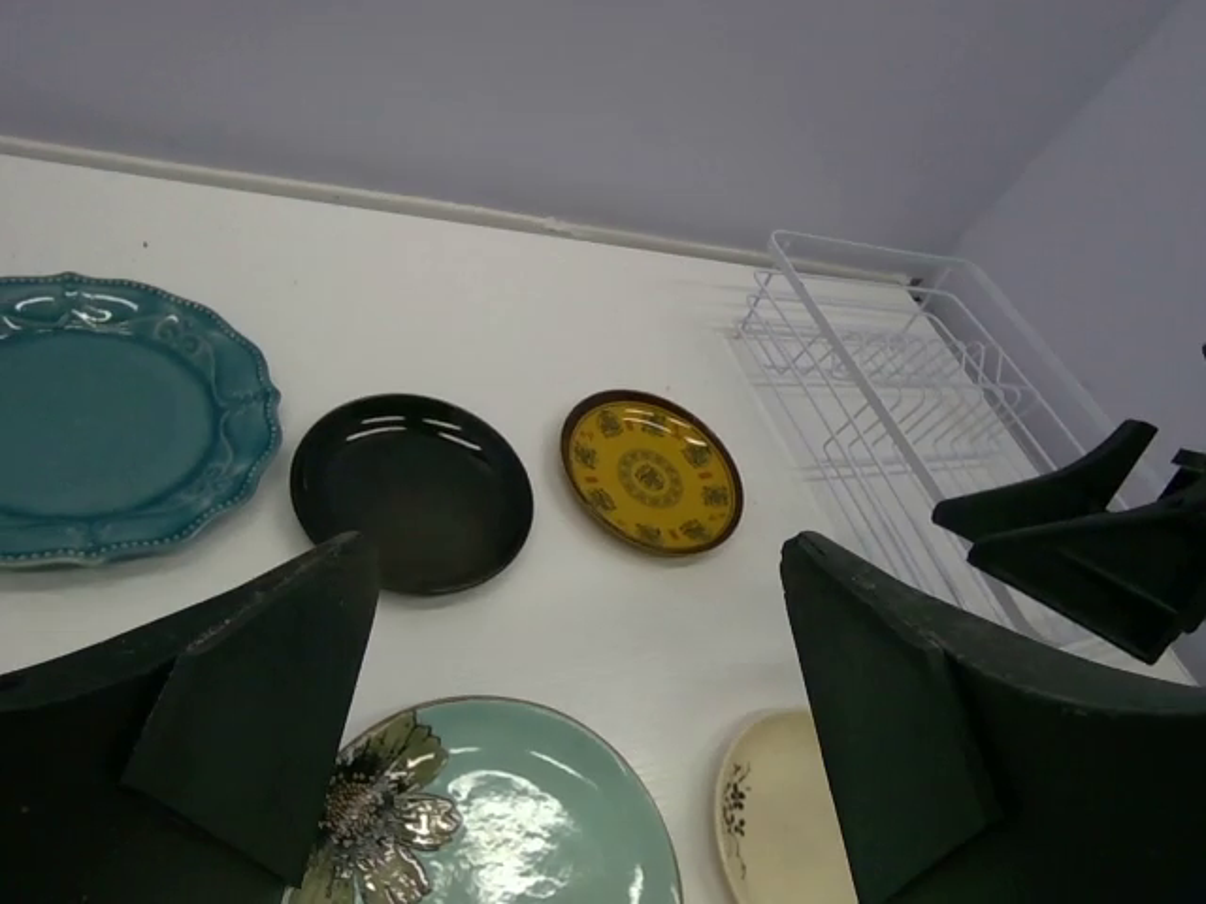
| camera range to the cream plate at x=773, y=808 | 43.9 centimeters |
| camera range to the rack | 80.5 centimeters |
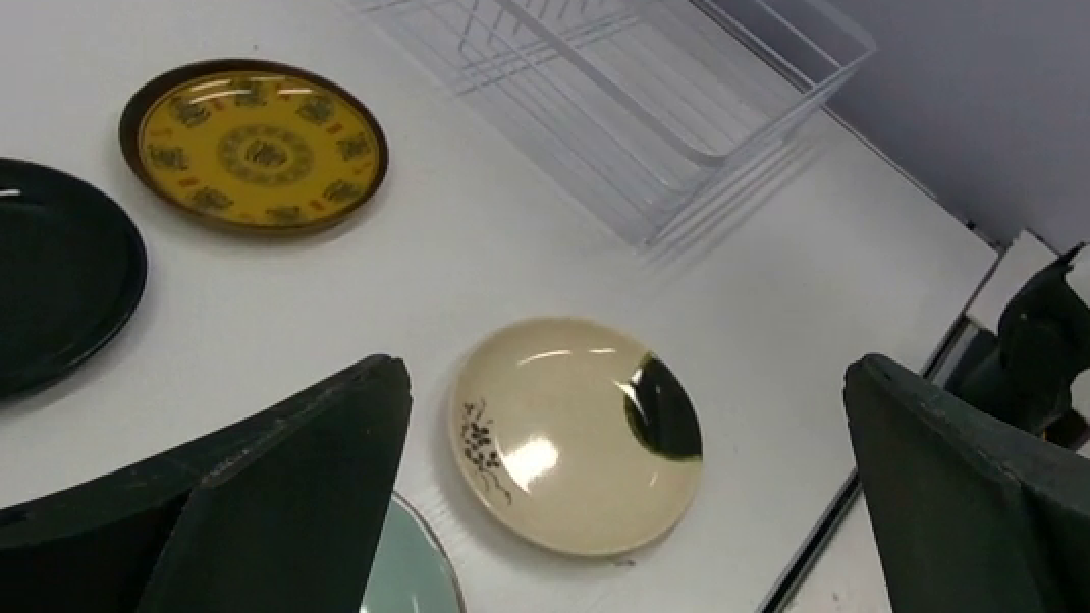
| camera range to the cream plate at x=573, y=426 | 46.8 centimeters |
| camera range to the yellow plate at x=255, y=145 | 50.2 centimeters |
